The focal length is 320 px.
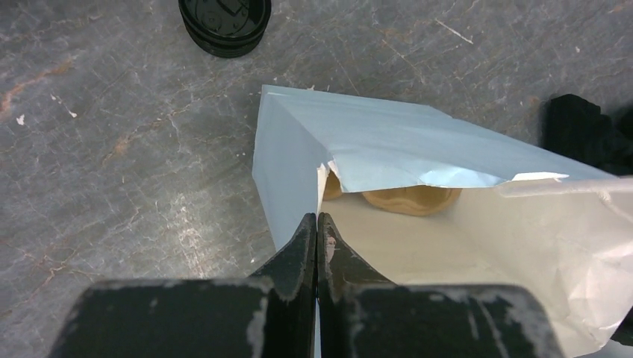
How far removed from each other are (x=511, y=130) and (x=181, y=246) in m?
0.49

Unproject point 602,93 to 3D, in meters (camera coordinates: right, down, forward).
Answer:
(0.470, -0.145, 0.536)

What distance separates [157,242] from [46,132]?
6.48 inches

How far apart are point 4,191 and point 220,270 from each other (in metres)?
0.24

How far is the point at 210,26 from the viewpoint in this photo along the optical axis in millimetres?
325

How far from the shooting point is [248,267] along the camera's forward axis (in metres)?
0.40

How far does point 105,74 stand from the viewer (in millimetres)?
353

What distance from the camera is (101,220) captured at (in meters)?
0.36

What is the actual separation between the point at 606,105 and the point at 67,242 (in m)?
0.81

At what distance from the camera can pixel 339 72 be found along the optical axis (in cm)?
42.0

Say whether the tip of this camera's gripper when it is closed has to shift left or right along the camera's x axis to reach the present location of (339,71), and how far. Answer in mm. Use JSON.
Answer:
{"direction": "right", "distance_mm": 25}

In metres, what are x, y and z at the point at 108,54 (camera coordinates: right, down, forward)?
(-0.236, -0.139, 0.353)

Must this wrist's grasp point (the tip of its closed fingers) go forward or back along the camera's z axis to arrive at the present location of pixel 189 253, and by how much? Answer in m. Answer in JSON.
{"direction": "forward", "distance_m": 0.233}

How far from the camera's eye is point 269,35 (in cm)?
39.6

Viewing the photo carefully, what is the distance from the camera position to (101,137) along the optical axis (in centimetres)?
35.4

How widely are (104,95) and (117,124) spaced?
0.03 metres

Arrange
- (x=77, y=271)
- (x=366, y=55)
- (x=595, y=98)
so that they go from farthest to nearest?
(x=595, y=98)
(x=366, y=55)
(x=77, y=271)

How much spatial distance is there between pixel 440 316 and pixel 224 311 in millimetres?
21

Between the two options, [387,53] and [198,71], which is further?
[387,53]

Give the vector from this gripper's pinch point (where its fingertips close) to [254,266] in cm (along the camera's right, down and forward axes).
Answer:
(-8.2, 8.9, 25.2)

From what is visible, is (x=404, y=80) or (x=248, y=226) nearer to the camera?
(x=248, y=226)

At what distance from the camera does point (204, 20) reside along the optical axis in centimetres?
32.4

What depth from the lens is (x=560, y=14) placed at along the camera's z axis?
508mm

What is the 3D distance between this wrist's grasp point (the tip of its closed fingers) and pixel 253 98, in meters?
0.28

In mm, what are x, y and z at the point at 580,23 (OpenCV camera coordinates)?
(420, -255, 520)

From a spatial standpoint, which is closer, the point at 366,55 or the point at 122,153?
the point at 122,153

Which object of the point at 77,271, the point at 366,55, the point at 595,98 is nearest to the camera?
the point at 77,271
